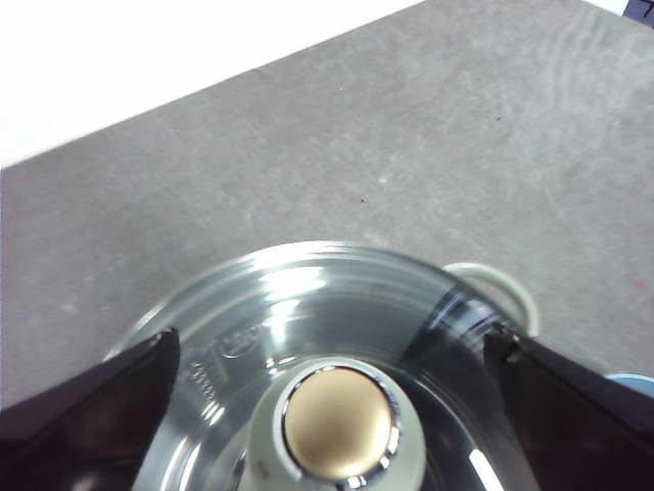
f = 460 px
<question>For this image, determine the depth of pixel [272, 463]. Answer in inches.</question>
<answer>6.6 in</answer>
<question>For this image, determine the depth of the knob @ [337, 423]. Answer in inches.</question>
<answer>6.6 in</answer>
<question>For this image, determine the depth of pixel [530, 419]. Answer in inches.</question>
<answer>4.3 in</answer>
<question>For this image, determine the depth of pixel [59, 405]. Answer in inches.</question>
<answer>3.4 in</answer>
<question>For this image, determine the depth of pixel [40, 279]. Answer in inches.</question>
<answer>17.2 in</answer>
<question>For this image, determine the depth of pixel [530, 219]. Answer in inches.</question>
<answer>18.9 in</answer>
